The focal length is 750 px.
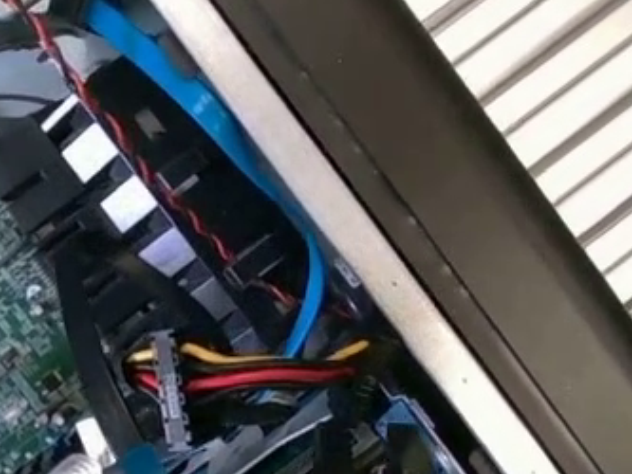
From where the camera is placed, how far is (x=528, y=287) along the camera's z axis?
0.571 feet

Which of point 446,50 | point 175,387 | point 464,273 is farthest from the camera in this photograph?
point 446,50

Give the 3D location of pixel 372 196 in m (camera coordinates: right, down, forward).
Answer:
(0.013, -0.009, 0.172)

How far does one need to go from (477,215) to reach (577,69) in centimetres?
21.4

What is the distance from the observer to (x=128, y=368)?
15.6 cm

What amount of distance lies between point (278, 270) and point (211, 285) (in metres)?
0.022

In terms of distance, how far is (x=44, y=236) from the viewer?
0.247 meters

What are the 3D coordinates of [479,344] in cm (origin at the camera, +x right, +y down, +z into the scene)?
(3.8, 2.5, 17.5)

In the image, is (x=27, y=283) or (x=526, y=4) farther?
(x=526, y=4)

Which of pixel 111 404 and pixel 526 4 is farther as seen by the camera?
pixel 526 4

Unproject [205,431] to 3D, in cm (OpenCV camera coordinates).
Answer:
(-2.3, 4.0, 15.2)

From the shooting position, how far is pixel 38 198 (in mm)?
244

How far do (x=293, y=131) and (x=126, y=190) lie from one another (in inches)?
3.57

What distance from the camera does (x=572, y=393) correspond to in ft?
0.576

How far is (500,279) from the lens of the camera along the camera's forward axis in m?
0.173

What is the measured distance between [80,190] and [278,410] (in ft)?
0.317

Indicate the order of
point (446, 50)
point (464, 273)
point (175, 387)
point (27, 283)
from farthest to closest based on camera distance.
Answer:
1. point (446, 50)
2. point (27, 283)
3. point (464, 273)
4. point (175, 387)

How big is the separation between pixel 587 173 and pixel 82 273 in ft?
0.845

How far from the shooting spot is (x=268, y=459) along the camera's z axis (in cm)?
19.9

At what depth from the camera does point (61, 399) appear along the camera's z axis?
324 mm

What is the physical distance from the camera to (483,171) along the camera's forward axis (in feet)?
0.569

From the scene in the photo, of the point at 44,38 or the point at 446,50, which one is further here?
the point at 446,50

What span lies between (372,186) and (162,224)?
0.308ft
